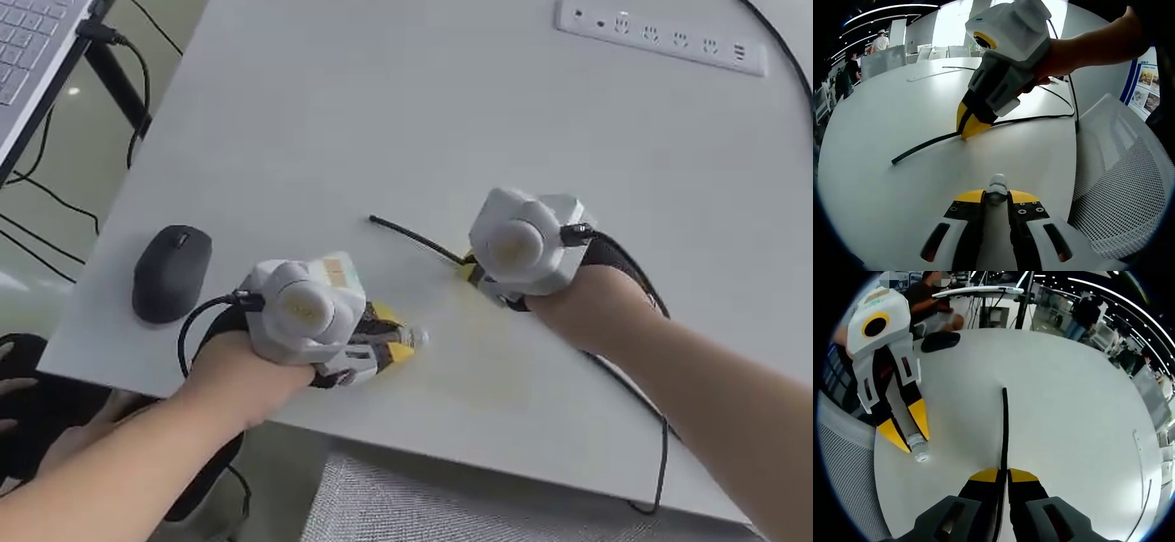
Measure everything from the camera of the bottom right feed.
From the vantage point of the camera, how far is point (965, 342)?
25.2 centimetres

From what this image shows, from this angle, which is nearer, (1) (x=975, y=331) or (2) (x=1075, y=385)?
(2) (x=1075, y=385)

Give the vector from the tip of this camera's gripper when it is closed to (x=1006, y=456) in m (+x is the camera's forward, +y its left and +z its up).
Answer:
(0.003, -0.004, 0.011)

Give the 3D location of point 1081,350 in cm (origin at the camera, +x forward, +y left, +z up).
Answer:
(35.6, -33.6, 24.7)

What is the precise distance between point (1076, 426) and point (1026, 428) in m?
0.090

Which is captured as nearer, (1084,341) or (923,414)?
(923,414)

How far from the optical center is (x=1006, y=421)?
153mm

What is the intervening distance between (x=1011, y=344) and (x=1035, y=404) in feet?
0.598

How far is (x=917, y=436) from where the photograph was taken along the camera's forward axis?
0.374 ft

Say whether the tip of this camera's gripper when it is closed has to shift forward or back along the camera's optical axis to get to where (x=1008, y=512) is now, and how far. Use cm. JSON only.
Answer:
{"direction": "back", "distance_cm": 2.4}

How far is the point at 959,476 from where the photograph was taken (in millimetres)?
113

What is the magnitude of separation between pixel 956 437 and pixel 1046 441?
0.115 meters

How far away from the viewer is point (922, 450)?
120 millimetres

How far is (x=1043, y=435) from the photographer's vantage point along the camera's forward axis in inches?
5.94

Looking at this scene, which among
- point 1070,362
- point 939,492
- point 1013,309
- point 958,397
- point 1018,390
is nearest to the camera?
point 939,492

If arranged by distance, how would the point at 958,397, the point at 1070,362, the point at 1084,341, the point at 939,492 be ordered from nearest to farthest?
the point at 939,492
the point at 958,397
the point at 1070,362
the point at 1084,341

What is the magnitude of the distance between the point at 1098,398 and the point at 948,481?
329 mm

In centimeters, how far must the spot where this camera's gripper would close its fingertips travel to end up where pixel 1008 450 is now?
2.0

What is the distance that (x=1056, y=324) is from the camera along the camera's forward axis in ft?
9.683

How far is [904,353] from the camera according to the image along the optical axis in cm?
9.6

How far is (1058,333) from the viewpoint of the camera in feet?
8.289

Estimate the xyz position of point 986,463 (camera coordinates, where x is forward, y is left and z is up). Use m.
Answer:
(0.125, 0.014, -0.059)

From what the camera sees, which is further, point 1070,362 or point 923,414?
point 1070,362

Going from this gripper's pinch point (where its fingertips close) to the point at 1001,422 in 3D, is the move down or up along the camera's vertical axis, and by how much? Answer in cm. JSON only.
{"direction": "up", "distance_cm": 4.7}

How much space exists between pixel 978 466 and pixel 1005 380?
13.9 centimetres

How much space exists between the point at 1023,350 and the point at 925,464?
296 mm

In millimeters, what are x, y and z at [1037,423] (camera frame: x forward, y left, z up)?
(160, -53, -16)
